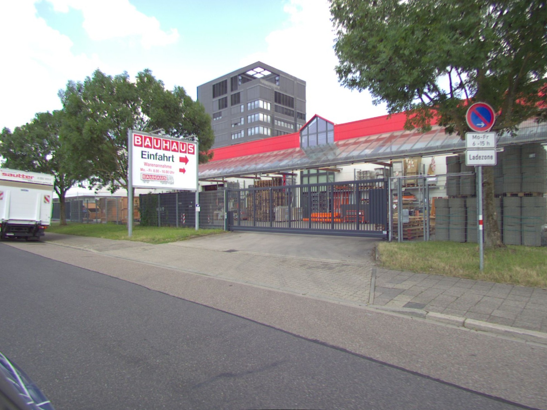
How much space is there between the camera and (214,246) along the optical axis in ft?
45.1

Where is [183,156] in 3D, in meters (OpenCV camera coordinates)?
(-5.33, -2.82, 20.57)

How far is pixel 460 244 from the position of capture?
415 inches

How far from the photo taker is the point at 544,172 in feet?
32.2

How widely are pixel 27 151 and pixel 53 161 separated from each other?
581 centimetres

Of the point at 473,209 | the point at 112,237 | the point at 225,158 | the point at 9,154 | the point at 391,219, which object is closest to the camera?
the point at 473,209

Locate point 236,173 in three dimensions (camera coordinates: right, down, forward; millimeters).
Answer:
(-3746, -3164, 34752)

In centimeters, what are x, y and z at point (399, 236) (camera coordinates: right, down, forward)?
(541, 131, 1440)

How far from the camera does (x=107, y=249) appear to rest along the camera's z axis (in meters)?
14.7

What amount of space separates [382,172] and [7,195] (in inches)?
966

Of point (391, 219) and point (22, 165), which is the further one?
point (22, 165)

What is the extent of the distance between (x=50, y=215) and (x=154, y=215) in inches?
304

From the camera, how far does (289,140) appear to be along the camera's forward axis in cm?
3600

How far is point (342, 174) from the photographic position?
31.5 meters

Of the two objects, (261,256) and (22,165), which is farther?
(22,165)

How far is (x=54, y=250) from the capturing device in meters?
14.8

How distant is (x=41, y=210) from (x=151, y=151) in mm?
6618

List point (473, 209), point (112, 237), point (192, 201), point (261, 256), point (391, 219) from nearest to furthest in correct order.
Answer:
point (261, 256) < point (473, 209) < point (391, 219) < point (112, 237) < point (192, 201)

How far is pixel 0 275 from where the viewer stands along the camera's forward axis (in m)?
8.52

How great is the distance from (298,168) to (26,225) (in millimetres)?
18602

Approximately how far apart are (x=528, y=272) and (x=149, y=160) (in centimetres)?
1750

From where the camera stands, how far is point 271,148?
1487 inches

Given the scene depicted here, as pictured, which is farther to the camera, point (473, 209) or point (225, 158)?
point (225, 158)
